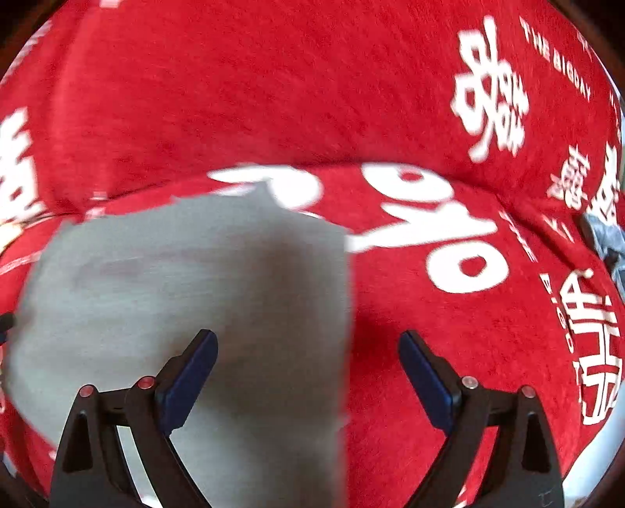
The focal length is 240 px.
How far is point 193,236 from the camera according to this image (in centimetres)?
22.6

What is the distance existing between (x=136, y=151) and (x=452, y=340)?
390mm

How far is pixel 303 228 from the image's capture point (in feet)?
0.766

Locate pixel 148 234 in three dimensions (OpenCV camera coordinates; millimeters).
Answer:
(-183, -37, 233)

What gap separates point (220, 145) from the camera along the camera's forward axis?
0.232m

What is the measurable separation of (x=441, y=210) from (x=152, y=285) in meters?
0.342

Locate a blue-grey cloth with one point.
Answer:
(605,238)

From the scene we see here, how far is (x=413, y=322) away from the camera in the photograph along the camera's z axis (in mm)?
185

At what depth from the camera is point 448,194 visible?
29.1 cm

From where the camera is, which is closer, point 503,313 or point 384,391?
point 384,391

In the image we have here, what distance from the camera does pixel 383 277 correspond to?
8.26 inches

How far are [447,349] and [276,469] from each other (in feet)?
0.538

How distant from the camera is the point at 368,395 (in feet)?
0.505

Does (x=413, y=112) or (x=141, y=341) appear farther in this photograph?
(x=413, y=112)

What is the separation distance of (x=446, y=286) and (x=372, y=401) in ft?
0.424

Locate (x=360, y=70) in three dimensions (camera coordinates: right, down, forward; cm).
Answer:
(5.3, -19.1, 17.4)

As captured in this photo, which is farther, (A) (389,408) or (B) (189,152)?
(B) (189,152)

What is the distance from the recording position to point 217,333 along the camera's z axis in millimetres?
176
